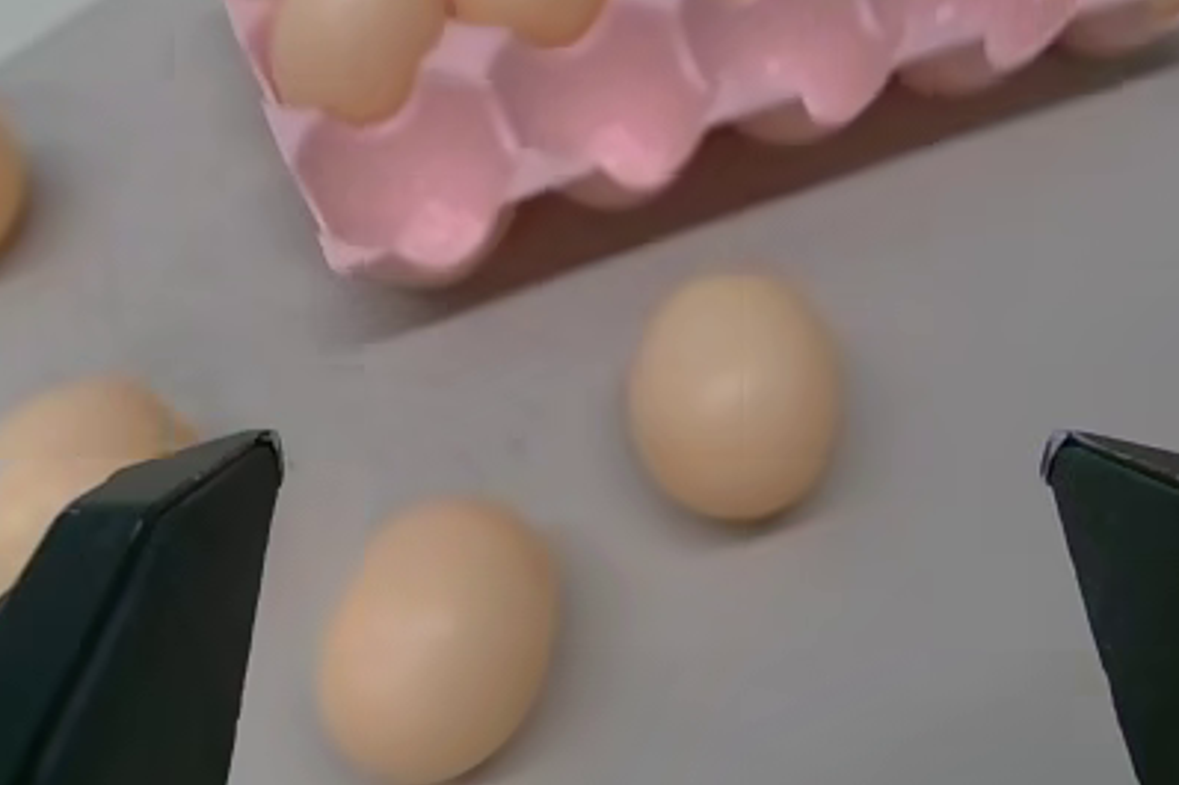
Do you know how wide the egg at (439, 647) is? Roughly is fine.
3 cm
Depth of the egg at (439, 647) from the viewer? Roughly is fine.
18 cm
